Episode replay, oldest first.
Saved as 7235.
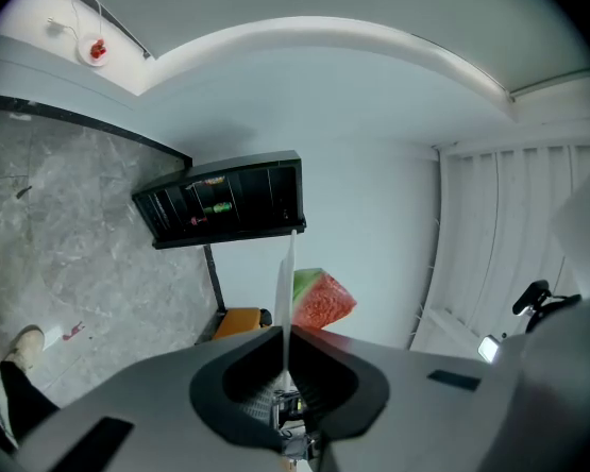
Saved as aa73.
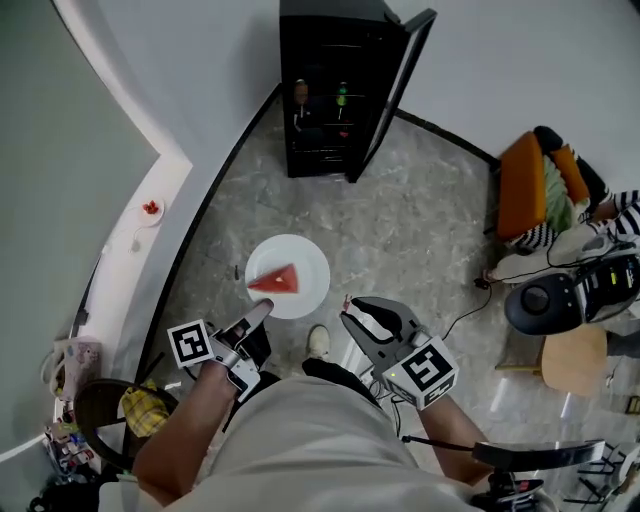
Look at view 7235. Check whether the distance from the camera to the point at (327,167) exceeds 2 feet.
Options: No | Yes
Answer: Yes
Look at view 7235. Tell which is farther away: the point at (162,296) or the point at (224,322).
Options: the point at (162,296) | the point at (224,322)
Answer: the point at (224,322)
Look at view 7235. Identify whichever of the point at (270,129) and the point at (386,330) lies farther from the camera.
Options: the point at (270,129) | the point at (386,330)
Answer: the point at (386,330)
